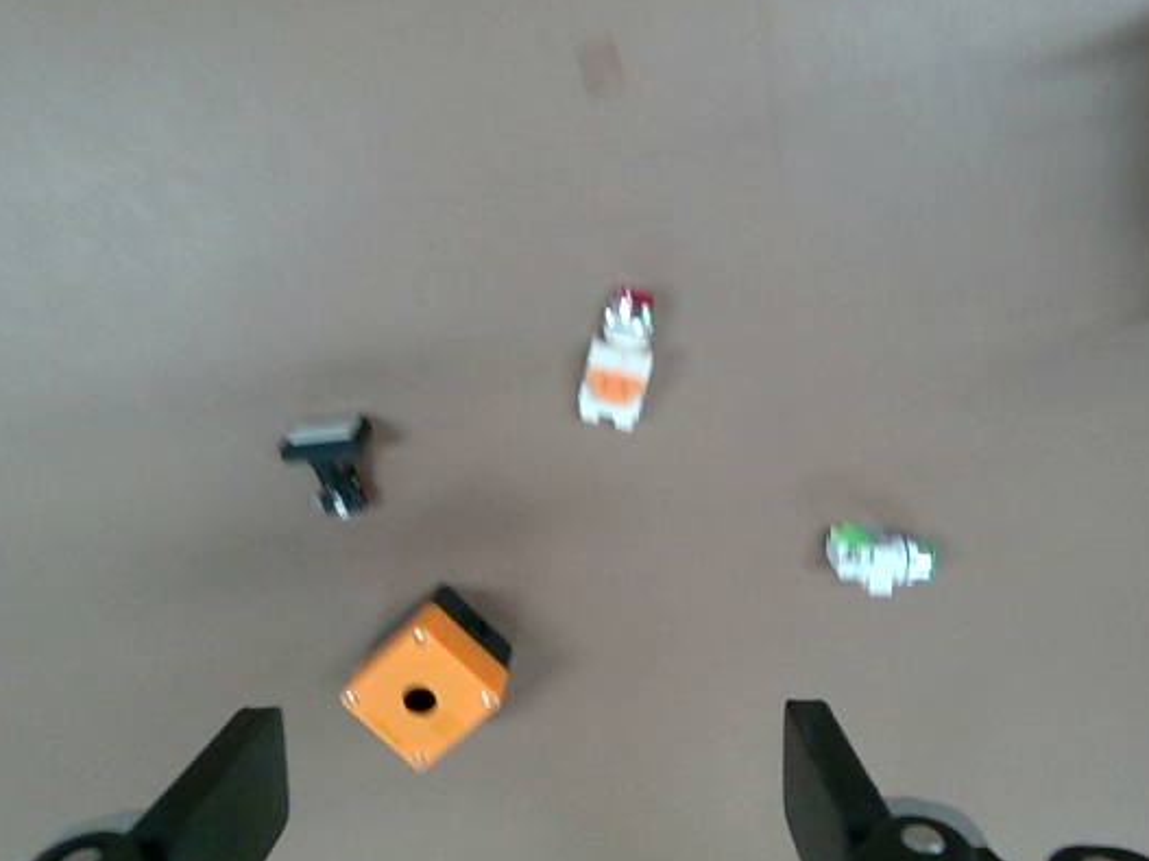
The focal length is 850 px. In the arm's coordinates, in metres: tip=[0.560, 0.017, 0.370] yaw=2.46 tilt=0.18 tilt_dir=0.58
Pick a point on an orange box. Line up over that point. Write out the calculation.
Orange box: pixel (434, 678)
Going straight down, the gripper lands at: (608, 356)
Offset right in the picture ≈ -0.108 m
Offset up in the picture ≈ -0.194 m
Picture right, in the arm's axes = (cos(yaw), sin(yaw)) = (cos(2.46), sin(2.46)) = (-0.777, 0.630)
Picture up, in the arm's axes = (-sin(yaw), cos(yaw)) = (-0.630, -0.777)
Move = offset right * picture right + offset up * picture up = -0.108 * (-0.777, 0.630) + (-0.194) * (-0.630, -0.777) = (0.206, 0.083) m
New position = tip + move = (0.560, 0.017) + (0.206, 0.083) = (0.766, 0.100) m
Distance to move = sqrt(0.206^2 + 0.083^2) = 0.222 m
Already lined up (within 0.02 m)? 0.222 >= 0.02, so no
